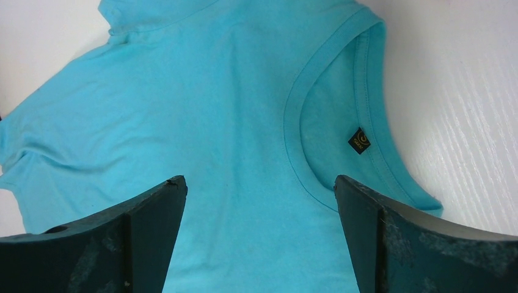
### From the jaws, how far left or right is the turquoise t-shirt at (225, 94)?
Left 37 millimetres.

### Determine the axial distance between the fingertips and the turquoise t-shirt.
142 millimetres.

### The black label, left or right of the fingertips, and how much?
Right 87 millimetres.

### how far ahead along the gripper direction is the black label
74 millimetres.

